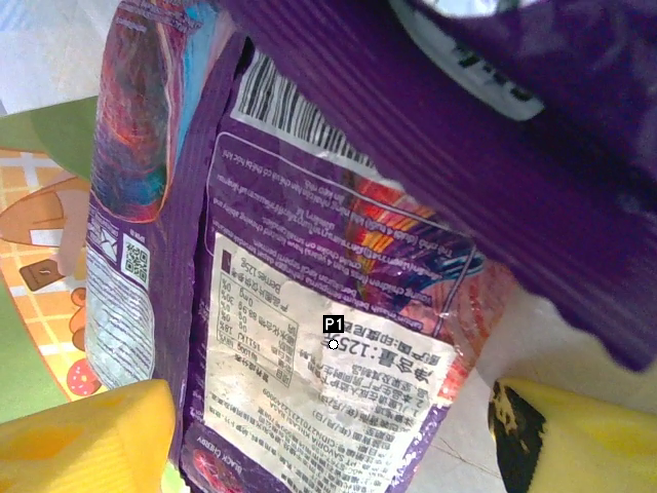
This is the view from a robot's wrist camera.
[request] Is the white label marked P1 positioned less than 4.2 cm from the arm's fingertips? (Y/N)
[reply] Y.
